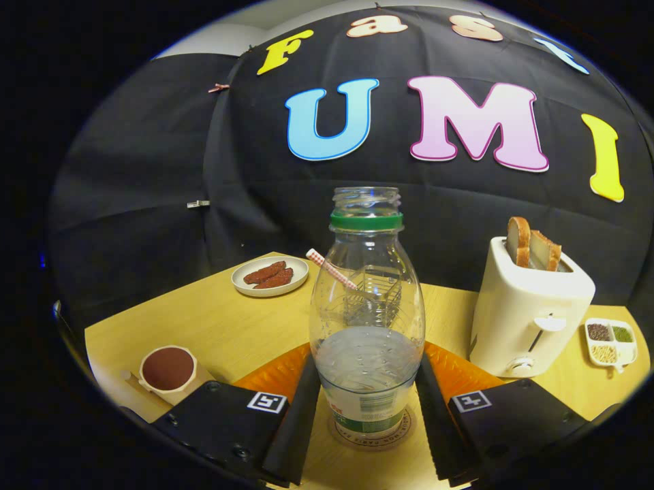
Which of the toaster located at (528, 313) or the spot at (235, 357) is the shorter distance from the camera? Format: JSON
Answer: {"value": "toaster located at (528, 313)"}
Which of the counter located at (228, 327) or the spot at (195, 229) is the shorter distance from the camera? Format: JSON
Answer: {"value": "counter located at (228, 327)"}
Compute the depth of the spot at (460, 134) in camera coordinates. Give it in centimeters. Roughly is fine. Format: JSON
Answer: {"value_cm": 40}
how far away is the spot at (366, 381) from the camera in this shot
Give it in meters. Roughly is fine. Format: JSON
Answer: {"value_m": 0.09}
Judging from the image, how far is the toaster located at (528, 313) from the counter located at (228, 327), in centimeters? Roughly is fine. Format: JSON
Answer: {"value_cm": 48}
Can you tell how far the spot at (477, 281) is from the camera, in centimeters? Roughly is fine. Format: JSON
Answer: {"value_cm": 46}
